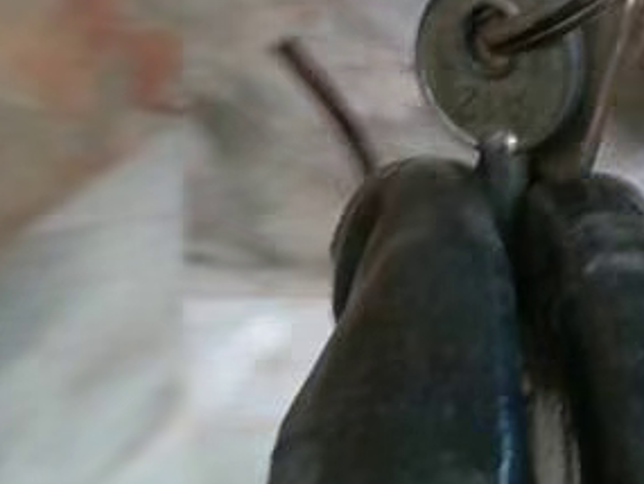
<question>Depth reading at the surface at (193, 175)?
a) 22.7 inches
b) 37.7 inches</question>
<answer>b) 37.7 inches</answer>
<question>Depth reading at the surface at (586, 173)?
a) 2.0 inches
b) 6.0 inches
c) 10.4 inches
d) 3.5 inches</question>
<answer>d) 3.5 inches</answer>
<question>Depth reading at the keys at pixel (529, 44)?
a) 6.4 inches
b) 3.6 inches</question>
<answer>b) 3.6 inches</answer>
<question>Depth reading at the surface at (358, 227)?
a) 3.4 inches
b) 1.6 inches</question>
<answer>a) 3.4 inches</answer>
<question>Depth reading at the surface at (55, 433)?
a) 33.6 inches
b) 20.2 inches
c) 55.9 inches
d) 12.2 inches</question>
<answer>a) 33.6 inches</answer>
<question>Depth reading at the surface at (421, 277)?
a) 5.0 inches
b) 2.7 inches</question>
<answer>b) 2.7 inches</answer>
